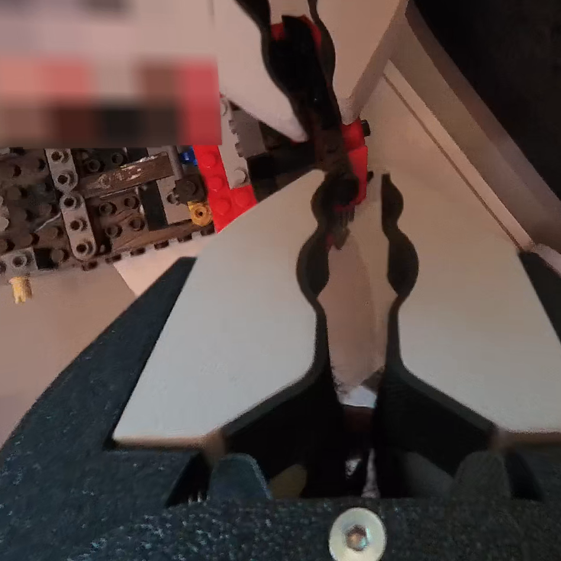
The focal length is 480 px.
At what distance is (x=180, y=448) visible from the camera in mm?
70

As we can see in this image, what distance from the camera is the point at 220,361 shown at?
7.9 cm

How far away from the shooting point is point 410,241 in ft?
0.312

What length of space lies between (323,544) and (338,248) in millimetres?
127

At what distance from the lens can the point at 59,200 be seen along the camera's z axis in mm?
175

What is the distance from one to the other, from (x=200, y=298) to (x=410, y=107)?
0.119 metres

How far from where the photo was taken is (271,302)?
0.087 metres

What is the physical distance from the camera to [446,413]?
0.067 m

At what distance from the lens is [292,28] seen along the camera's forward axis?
0.141m

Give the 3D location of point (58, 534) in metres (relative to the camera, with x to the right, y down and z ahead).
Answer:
(-0.024, 0.028, 0.064)

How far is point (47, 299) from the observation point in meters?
0.189

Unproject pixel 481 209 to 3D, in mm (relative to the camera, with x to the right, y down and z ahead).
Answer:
(76, -27, 167)

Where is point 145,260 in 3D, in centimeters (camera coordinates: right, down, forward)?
(-4.7, -0.9, 18.3)

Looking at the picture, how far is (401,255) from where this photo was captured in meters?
0.097
